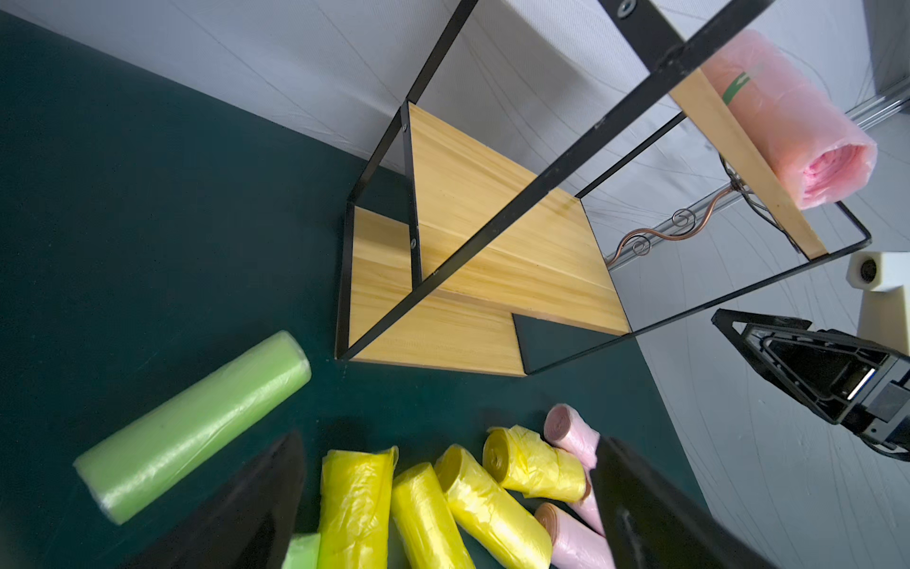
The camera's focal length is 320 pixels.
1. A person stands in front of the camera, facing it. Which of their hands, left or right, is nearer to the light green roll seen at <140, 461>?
right
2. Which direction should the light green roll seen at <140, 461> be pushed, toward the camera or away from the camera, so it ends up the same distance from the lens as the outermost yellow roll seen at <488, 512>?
away from the camera
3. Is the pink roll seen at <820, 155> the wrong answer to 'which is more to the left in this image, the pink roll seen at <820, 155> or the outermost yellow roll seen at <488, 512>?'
yes
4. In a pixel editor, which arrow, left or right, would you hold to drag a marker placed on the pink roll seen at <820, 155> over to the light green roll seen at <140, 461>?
left
